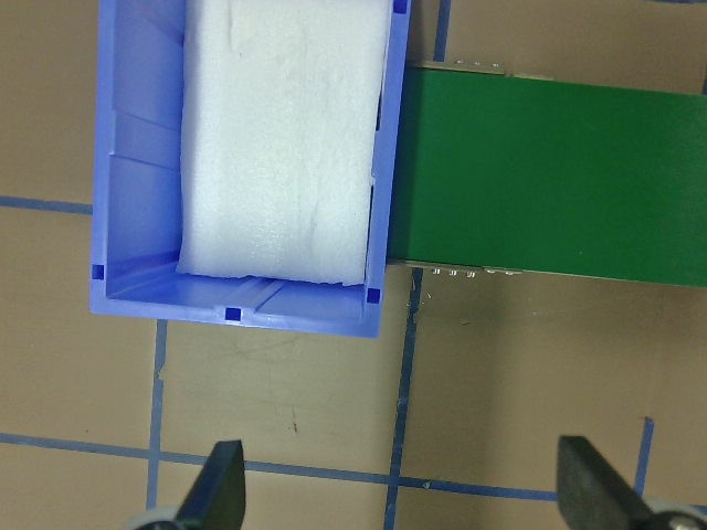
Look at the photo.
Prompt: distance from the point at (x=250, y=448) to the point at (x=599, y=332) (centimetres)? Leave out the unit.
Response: 36.2

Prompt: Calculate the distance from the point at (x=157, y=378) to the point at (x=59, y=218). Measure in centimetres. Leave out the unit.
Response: 18.1

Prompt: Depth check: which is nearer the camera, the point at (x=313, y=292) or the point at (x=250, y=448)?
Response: point at (x=313, y=292)

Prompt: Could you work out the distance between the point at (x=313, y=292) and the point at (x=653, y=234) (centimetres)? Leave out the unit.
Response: 28.5

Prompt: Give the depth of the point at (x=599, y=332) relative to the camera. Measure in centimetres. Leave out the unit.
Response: 49.8

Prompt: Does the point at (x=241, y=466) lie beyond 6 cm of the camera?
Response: Yes.

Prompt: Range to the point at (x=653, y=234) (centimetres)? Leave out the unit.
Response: 42.0

